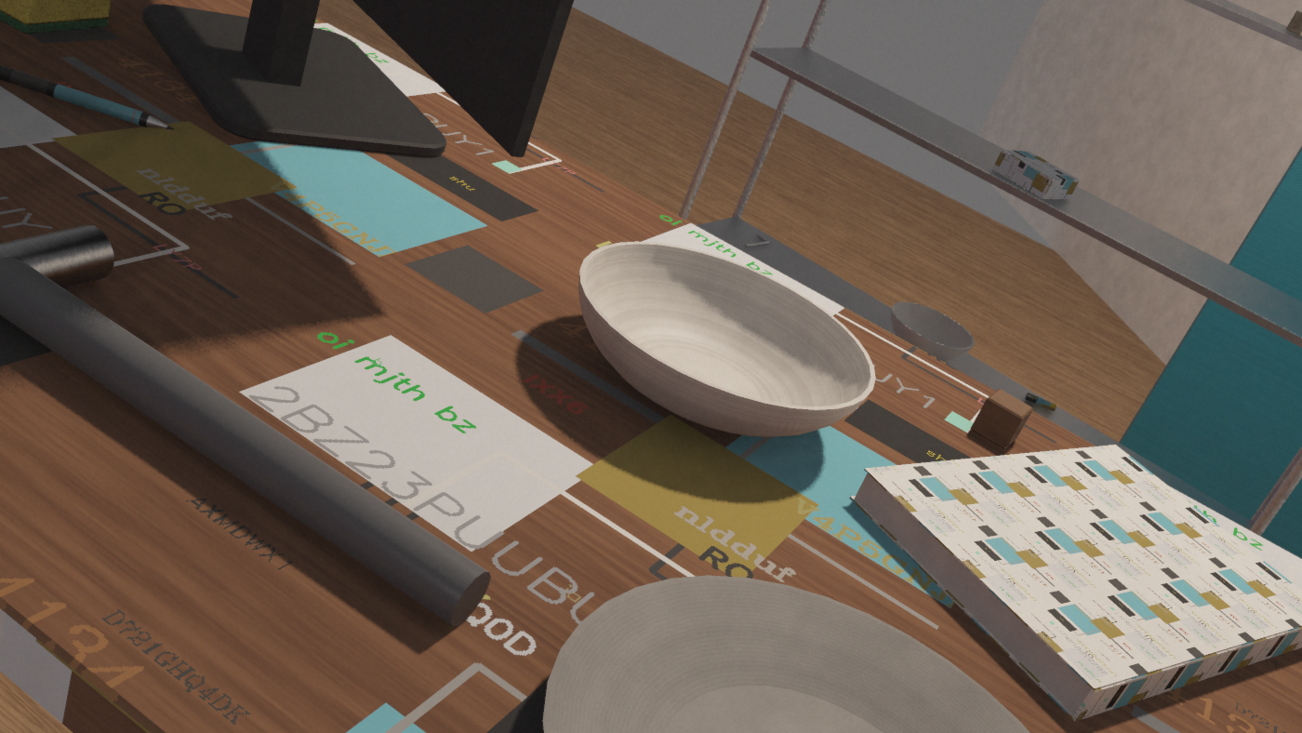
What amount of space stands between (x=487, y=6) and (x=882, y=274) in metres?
3.30

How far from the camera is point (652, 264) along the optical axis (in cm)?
78.9

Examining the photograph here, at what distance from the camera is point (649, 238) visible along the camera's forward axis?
924 mm

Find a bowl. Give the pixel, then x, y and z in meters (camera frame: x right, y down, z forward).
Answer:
[721, 340], at (0.044, -0.016, 0.794)

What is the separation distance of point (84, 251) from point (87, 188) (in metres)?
0.12

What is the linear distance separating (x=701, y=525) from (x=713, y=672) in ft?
0.37

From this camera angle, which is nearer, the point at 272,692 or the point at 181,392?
the point at 272,692

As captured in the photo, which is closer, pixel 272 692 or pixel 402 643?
pixel 272 692

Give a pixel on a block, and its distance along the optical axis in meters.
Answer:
(1002,419), 0.816 meters

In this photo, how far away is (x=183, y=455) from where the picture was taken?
0.53m

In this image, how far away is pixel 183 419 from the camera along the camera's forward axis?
0.52 metres

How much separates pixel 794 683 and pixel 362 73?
0.64 meters

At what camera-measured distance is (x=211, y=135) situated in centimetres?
81.5

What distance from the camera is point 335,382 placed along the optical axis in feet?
2.03

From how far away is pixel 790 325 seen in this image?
79.7 cm

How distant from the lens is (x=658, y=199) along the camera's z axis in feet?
12.48

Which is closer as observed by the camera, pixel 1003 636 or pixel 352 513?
pixel 352 513

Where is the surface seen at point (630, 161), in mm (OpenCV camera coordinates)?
(-66, -649, 4017)

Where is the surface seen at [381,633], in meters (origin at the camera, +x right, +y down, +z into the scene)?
(-0.102, 0.101, 0.481)
